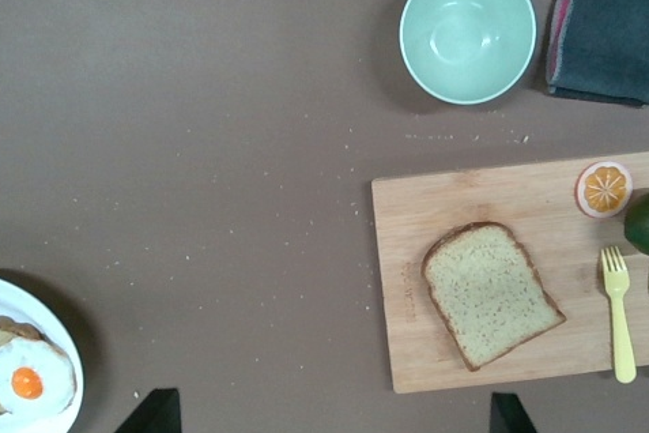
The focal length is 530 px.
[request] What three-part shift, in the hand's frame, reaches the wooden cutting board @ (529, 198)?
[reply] right 17.1 centimetres, up 3.2 centimetres, forward 37.4 centimetres
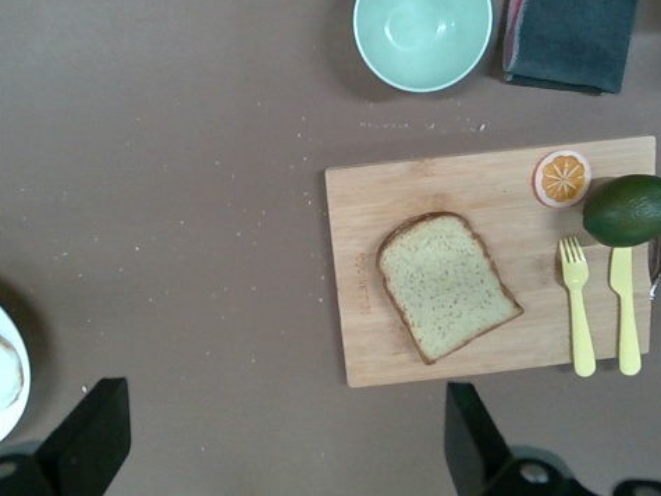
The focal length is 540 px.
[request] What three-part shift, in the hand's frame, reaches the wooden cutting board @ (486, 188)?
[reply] right 17.2 centimetres, up 2.6 centimetres, forward 37.4 centimetres
